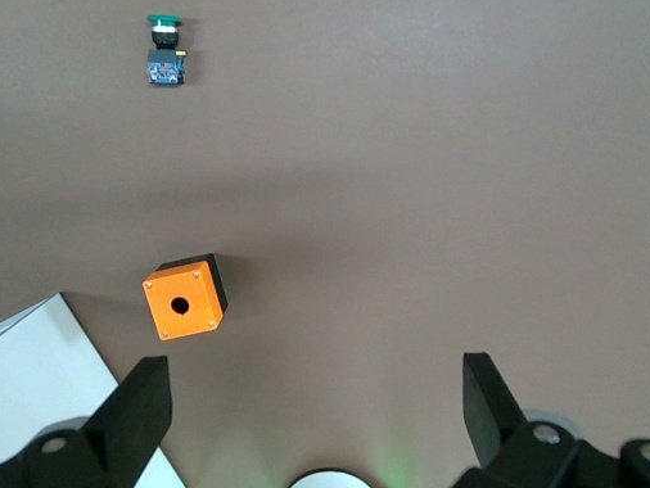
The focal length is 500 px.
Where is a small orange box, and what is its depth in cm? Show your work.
Position in the image: (185, 292)
Edges: (151, 307), (221, 287)
Apparent size = sqrt((221 - 151)^2 + (307 - 287)^2) = 73 px
True size ≈ 8.5 cm
Distance from the camera = focal length * true size / apparent size = 500 * 8.5 / 73 = 58.2 cm
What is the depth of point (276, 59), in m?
0.602
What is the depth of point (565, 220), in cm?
64.4
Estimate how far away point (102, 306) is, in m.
0.660
